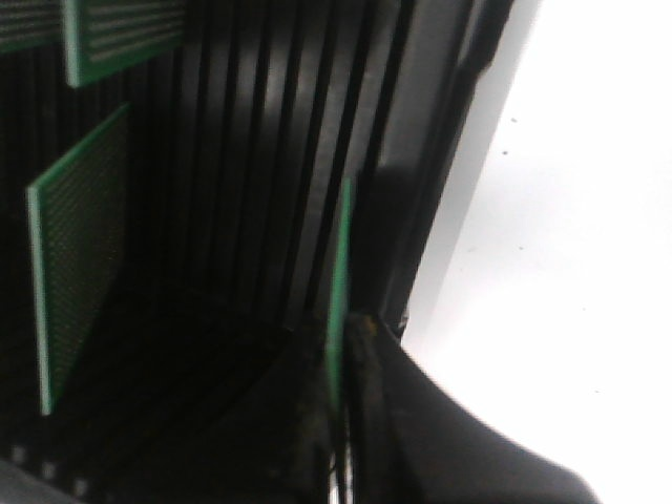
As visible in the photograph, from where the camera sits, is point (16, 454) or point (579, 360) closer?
point (16, 454)

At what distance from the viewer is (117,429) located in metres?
0.135

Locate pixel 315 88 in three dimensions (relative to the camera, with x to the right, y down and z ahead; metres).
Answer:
(-0.006, -0.041, 0.152)

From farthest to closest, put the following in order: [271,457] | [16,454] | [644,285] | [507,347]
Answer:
[507,347] > [644,285] > [16,454] > [271,457]

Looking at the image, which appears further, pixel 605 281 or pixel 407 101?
pixel 605 281

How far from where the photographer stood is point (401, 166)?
146mm

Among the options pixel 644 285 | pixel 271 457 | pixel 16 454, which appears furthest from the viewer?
pixel 644 285

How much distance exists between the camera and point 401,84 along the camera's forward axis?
14.0 centimetres

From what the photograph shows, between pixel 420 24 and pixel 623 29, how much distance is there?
0.058 meters

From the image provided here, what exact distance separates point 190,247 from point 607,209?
140 millimetres

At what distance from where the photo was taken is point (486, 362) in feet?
0.597

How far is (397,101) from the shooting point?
14.2 cm

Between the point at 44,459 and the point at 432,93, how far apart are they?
0.433ft

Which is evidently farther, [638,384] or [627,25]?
[638,384]

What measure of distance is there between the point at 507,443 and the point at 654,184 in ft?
0.376

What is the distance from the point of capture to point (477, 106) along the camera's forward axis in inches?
6.35

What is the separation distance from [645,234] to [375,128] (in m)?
0.086

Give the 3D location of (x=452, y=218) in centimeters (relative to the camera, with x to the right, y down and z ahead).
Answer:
(3.8, -0.3, 17.2)

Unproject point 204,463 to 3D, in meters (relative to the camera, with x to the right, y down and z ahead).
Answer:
(-0.015, 0.027, 0.060)

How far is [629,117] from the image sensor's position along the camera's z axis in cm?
14.8

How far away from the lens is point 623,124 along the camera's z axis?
14.9 centimetres

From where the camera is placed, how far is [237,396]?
158 millimetres

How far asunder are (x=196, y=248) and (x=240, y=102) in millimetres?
58
